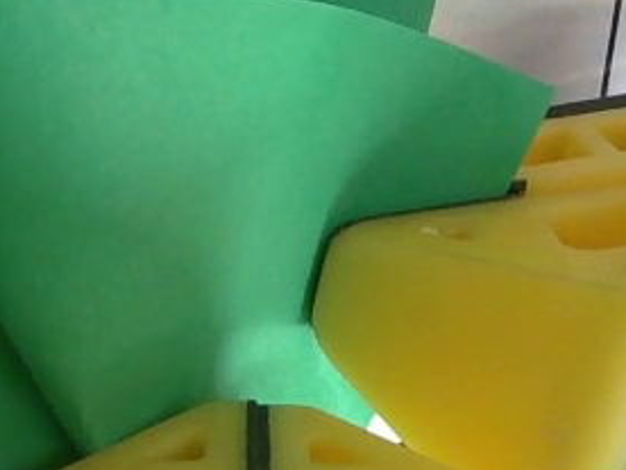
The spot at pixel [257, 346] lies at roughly 0.099 metres from the camera.
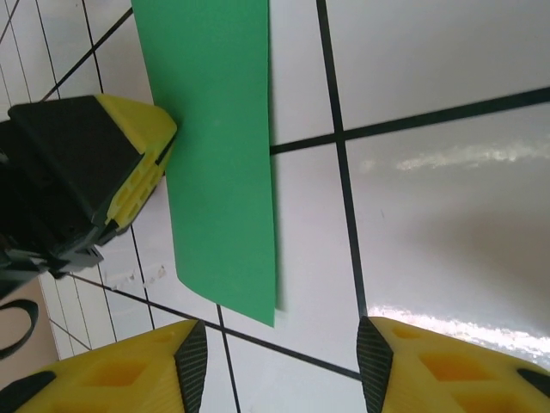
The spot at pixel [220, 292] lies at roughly 0.201 metres from the camera.
